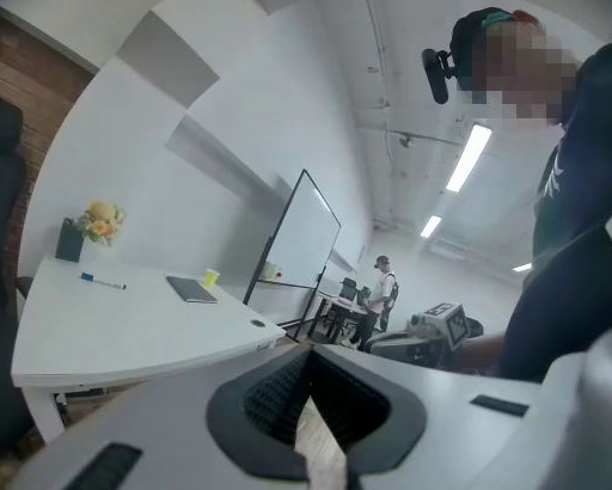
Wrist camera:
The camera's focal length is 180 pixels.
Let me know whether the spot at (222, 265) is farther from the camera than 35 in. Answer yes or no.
yes
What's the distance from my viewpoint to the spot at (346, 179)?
The depth is 241.7 cm.
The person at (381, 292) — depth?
251.0 cm or so.
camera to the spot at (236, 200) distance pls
I'd say 120.3 cm.
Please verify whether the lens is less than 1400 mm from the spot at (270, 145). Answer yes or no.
yes
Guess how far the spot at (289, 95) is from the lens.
The depth is 109.6 cm.
